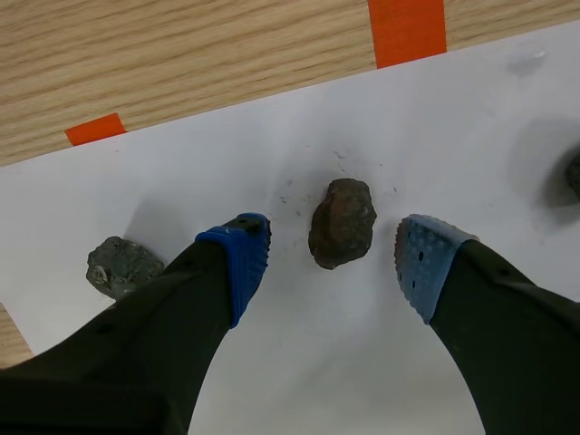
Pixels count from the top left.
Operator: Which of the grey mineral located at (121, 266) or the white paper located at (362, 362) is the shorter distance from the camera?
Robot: Between the grey mineral located at (121, 266) and the white paper located at (362, 362), the one more in the foreground is the grey mineral.
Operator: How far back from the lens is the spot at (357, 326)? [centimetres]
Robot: In camera coordinates, the spot at (357, 326) has a depth of 14.4cm.
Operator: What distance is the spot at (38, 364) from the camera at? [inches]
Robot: In camera coordinates, the spot at (38, 364) has a depth of 2.5in.
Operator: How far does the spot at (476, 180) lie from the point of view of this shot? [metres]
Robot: From where the picture was taken, the spot at (476, 180) is about 0.118m away.
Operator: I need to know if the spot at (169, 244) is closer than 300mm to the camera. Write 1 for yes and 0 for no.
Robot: 1
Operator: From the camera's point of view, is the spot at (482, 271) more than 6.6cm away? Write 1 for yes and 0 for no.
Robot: 1
